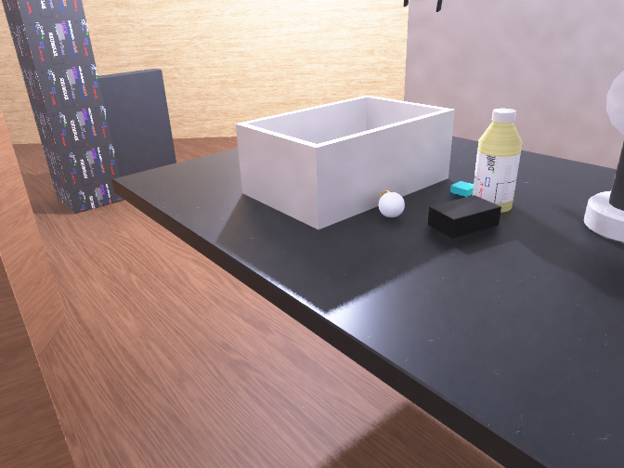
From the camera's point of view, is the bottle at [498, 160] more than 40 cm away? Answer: yes
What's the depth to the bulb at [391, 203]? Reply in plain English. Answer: The bulb at [391, 203] sits about 70 cm away.
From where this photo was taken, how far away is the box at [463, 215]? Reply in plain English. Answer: 66 cm or so.
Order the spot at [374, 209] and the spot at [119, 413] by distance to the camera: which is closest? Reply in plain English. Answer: It looks like the spot at [374, 209] is nearer.
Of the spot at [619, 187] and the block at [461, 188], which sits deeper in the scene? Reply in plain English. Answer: I think the block at [461, 188].
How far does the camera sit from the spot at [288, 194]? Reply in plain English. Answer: The camera is 73 cm from the spot at [288, 194].
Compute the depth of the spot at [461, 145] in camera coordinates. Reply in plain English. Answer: Roughly 105 cm from the viewpoint.
